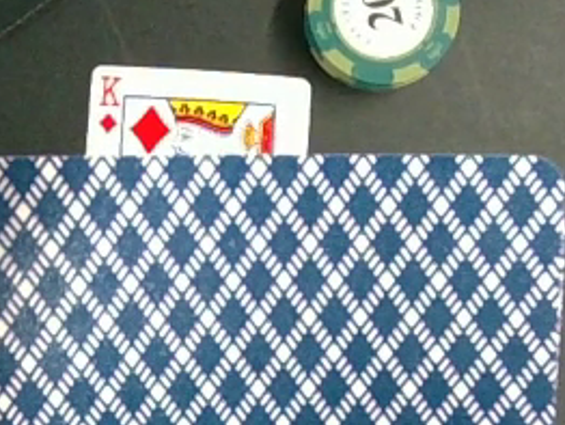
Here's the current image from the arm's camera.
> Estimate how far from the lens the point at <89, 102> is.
The point at <89, 102> sits about 0.235m away.
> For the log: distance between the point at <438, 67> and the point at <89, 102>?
approx 0.099m
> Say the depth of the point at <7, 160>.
0.063m, roughly.
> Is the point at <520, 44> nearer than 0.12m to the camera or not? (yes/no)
No
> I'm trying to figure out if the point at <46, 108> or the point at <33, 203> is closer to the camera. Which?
The point at <33, 203> is nearer the lens.
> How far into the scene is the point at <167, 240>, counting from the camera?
Maybe 0.066m.
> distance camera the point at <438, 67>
Close to 0.245m.
